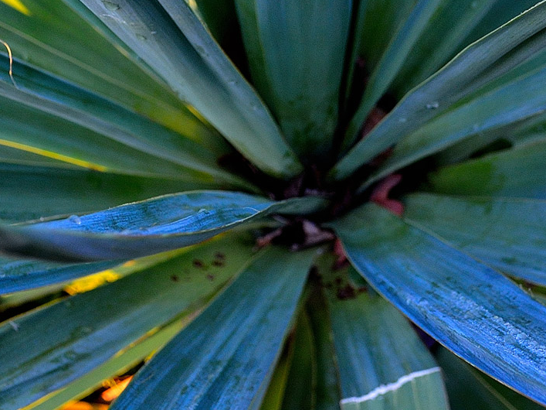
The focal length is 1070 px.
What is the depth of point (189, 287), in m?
0.637
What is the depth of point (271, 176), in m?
0.666
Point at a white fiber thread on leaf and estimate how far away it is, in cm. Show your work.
Pixel: (390, 385)
Edges: (343, 401), (438, 367)
Size in pixels = √((438 - 343)² + (401 - 367)²) = 101 px
Physical size ≈ 5.1 cm
Distance = focal length × physical size / size in pixels = 1070 × 5.1 / 101 = 54.0 cm
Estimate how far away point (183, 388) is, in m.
0.536
